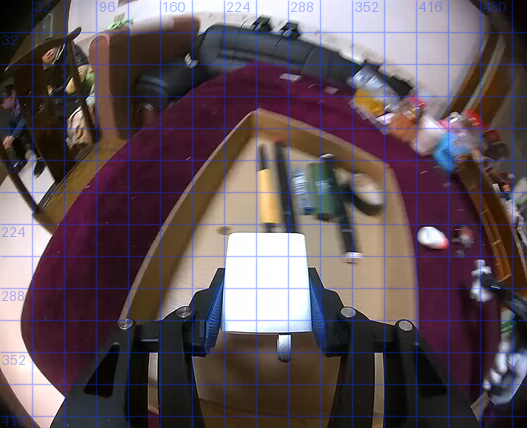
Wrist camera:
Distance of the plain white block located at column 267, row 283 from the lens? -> Roughly 0.100 m.
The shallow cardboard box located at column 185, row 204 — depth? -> Its depth is about 0.138 m.
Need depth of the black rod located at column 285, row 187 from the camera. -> Estimated at 0.191 m.
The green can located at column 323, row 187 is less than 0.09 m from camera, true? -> no
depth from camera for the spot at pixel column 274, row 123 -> Estimated at 0.228 m.
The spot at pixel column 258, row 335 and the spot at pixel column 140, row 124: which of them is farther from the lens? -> The spot at pixel column 140, row 124.
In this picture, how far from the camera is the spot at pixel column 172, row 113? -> Looks like 0.238 m.
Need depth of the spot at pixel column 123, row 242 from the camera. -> Around 0.133 m.
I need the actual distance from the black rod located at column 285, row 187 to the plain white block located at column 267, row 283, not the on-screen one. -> Just about 0.113 m.
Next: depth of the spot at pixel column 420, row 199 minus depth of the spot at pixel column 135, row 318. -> Around 0.184 m deeper.
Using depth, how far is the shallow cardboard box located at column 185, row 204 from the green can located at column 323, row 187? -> Somewhere around 0.136 m.
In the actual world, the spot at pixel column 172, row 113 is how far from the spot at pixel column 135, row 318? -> Estimated: 0.262 m.
